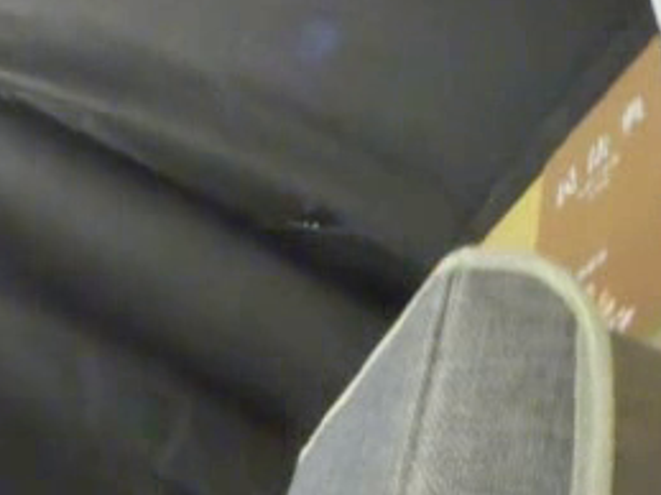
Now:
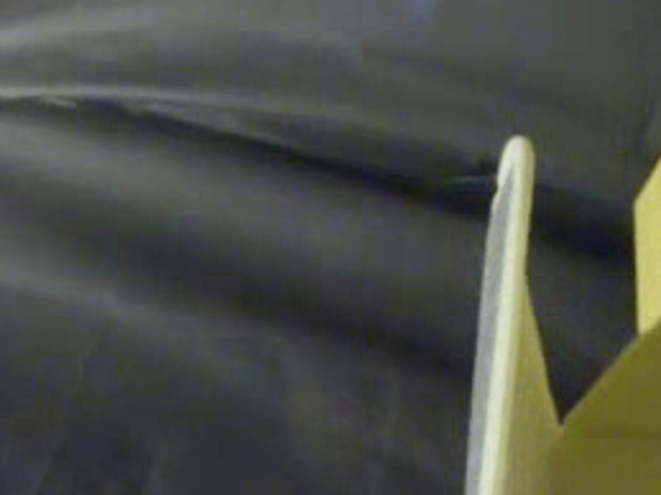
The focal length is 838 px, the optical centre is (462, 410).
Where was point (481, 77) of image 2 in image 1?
[335, 128]
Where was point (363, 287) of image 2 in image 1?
[176, 309]
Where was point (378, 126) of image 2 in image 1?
[227, 157]
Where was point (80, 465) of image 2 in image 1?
out of view
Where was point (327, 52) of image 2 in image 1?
[198, 73]
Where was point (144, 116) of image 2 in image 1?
[13, 100]
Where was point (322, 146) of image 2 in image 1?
[169, 163]
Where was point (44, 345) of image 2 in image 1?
out of view
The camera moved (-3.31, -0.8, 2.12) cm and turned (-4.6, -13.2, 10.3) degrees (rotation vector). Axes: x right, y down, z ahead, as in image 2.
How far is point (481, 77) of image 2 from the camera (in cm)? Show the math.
Match in image 1: (335, 128)
Lens distortion: too large to triangulate
Depth by eye ≈ 88.0 cm
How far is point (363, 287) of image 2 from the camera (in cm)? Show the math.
Match in image 1: (176, 309)
Lens distortion: too large to triangulate
Depth by eye ≈ 94.6 cm
